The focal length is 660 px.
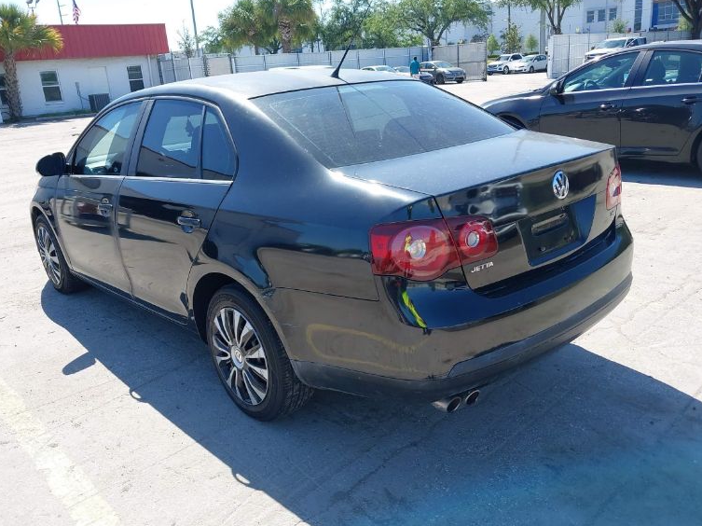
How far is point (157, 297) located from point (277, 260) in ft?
4.54

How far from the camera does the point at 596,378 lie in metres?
3.70

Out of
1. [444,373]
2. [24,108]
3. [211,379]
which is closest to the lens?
[444,373]

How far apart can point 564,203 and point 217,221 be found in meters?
1.67

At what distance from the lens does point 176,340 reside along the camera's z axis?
462 cm

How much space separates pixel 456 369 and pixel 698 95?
6622 millimetres

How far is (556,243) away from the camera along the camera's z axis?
300 centimetres

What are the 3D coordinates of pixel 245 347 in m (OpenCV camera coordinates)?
(-0.54, 0.44, 3.39)

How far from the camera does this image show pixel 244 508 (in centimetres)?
284

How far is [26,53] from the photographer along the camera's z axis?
33.2 metres

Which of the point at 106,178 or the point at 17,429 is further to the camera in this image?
the point at 106,178

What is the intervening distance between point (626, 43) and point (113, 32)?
29.1m

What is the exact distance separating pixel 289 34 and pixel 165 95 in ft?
147

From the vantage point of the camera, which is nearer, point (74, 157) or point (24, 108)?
point (74, 157)

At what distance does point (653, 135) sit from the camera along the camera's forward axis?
808 cm

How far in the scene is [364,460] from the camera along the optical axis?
3117 mm

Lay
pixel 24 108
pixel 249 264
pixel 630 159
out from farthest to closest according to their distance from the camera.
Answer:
pixel 24 108, pixel 630 159, pixel 249 264

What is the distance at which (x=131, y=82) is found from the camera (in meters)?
38.8

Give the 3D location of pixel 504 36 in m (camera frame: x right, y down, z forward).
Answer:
(17.91, -26.32, 77.21)

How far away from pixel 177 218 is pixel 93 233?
1.29 metres

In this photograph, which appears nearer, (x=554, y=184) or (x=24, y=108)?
(x=554, y=184)

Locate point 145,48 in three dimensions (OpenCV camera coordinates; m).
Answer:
(-11.80, -12.36, 37.89)

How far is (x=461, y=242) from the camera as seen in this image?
2.61m
